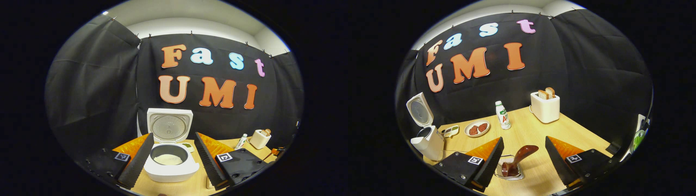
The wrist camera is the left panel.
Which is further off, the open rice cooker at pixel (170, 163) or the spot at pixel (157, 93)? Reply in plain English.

The spot at pixel (157, 93) is the more distant one.

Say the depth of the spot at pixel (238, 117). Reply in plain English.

It's 706 mm away.

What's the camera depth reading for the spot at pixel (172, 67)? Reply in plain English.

About 870 mm.

